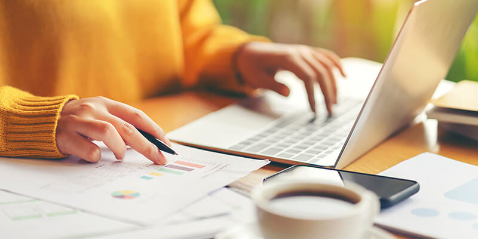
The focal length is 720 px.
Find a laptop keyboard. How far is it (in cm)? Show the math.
Pixel: (305, 135)
Edge pixels: (229, 148), (356, 117)
Apparent size = sqrt((356 - 229)^2 + (148 - 117)^2) = 131 px
Real size ≈ 15.0 cm
Depth = focal length * real size / apparent size = 720 * 15.0 / 131 = 82.4 cm
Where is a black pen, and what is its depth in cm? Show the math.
Pixel: (158, 143)
Edge pixels: (136, 128), (177, 155)
Apparent size = sqrt((177 - 136)^2 + (155 - 128)^2) = 49 px
Real size ≈ 4.9 cm
Depth = focal length * real size / apparent size = 720 * 4.9 / 49 = 72.0 cm
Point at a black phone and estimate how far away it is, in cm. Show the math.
Pixel: (342, 178)
Edge pixels: (265, 178), (417, 191)
Apparent size = sqrt((417 - 265)^2 + (191 - 178)^2) = 153 px
Real size ≈ 13.8 cm
Depth = focal length * real size / apparent size = 720 * 13.8 / 153 = 64.9 cm
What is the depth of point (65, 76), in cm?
100.8
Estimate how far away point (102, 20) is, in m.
1.038
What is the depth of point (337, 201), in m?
0.525
